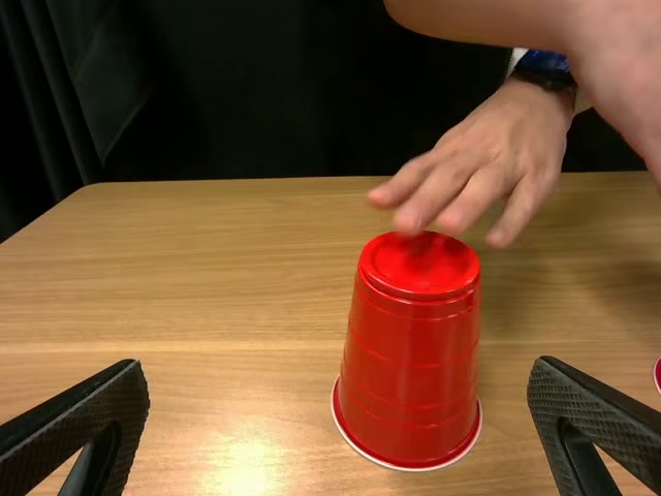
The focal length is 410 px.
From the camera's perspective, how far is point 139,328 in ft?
1.09

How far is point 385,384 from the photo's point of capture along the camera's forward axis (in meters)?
0.21

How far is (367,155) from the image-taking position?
0.65 meters

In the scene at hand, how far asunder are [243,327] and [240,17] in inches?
17.52

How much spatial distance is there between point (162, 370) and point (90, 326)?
0.09 meters

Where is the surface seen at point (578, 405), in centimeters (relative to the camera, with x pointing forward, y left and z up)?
(6.7, -4.1, -2.7)

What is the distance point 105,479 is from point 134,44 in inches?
25.46

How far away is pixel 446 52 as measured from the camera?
571 millimetres

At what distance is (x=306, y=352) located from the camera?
1.002 ft

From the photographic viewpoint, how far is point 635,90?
0.22 m

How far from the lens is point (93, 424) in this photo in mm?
65

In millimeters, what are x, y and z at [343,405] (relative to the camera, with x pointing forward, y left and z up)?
(244, -6, -96)

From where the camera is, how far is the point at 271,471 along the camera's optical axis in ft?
0.75

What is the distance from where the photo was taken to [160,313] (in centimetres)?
34.8

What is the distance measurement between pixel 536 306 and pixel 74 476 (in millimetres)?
353

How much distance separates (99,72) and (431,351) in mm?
630

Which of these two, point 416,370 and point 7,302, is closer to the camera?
point 416,370

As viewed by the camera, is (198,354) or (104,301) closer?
(198,354)

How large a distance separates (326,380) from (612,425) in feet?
0.77

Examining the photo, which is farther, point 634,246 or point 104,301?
point 634,246

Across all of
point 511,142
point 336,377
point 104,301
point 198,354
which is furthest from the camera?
point 104,301

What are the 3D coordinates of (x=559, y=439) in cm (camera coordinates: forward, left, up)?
(7.0, -4.0, -3.4)

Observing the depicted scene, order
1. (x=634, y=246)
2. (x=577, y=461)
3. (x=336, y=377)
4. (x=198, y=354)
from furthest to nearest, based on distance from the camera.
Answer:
(x=634, y=246), (x=198, y=354), (x=336, y=377), (x=577, y=461)
